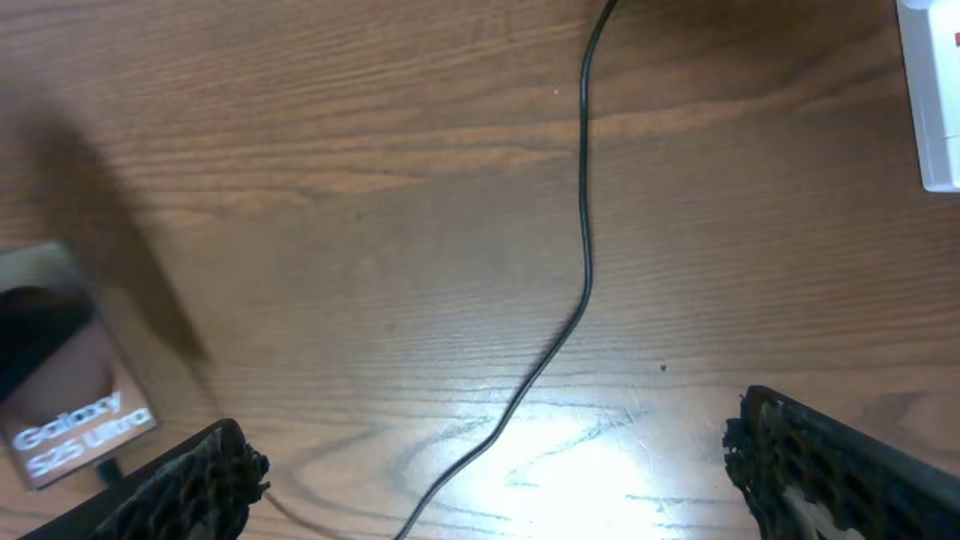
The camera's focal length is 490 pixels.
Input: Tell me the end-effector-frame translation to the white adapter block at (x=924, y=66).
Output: 9.8 inches right, 2.4 inches up, 8.8 inches forward
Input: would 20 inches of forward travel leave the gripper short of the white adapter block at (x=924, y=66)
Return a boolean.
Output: false
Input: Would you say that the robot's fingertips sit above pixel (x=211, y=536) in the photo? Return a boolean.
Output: true
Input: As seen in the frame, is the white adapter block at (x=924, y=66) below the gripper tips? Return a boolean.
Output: false
